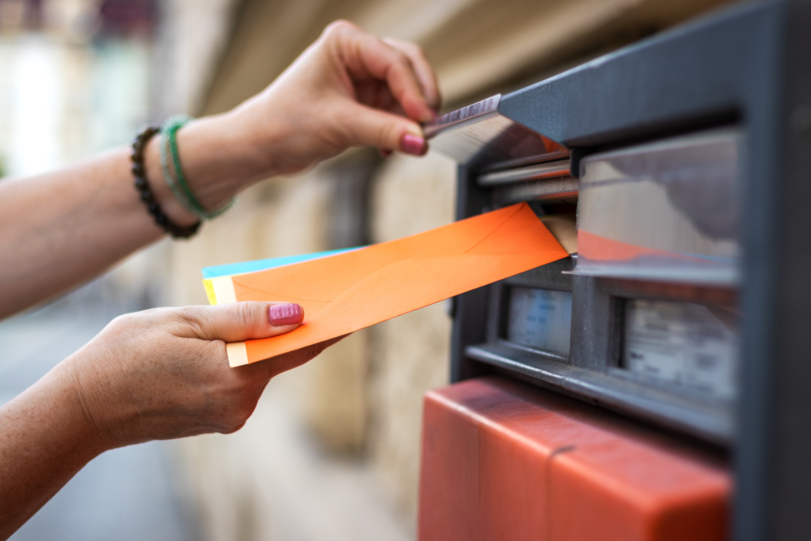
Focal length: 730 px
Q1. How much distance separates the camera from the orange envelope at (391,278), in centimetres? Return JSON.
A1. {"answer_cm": 41.0}

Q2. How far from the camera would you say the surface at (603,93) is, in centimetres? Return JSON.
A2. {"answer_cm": 34.5}

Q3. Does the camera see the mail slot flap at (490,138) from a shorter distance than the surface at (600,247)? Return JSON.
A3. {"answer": false}

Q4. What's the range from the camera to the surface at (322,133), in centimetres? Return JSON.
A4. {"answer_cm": 60.7}

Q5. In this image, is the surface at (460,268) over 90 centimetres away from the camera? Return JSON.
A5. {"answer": false}

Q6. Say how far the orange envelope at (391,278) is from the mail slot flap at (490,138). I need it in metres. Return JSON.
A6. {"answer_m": 0.104}

